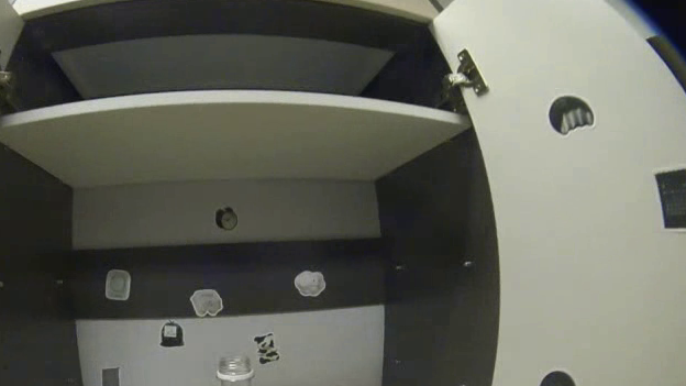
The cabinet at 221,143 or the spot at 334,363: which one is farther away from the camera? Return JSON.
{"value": "spot at 334,363"}

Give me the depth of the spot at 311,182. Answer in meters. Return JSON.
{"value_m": 0.542}

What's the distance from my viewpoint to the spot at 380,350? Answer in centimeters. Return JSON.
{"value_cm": 51.2}

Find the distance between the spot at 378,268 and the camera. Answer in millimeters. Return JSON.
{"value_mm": 541}

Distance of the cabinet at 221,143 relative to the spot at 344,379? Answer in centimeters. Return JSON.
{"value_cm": 42.6}

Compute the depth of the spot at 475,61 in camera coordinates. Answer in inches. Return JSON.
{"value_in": 13.1}

